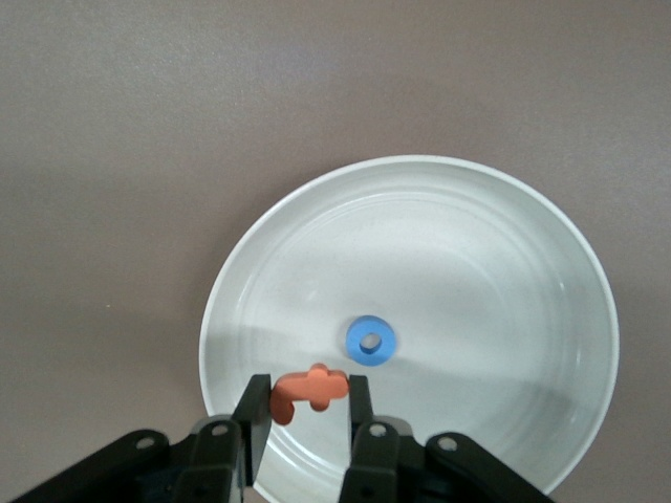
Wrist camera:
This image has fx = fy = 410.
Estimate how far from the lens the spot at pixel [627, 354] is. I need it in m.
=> 0.219 m
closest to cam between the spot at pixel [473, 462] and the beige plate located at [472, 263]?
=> the spot at pixel [473, 462]
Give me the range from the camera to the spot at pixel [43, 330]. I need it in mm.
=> 215 mm
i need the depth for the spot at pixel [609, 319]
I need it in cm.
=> 18.8 cm
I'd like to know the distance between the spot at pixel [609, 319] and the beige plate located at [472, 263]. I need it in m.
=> 0.067 m
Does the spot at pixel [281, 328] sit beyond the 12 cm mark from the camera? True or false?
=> true
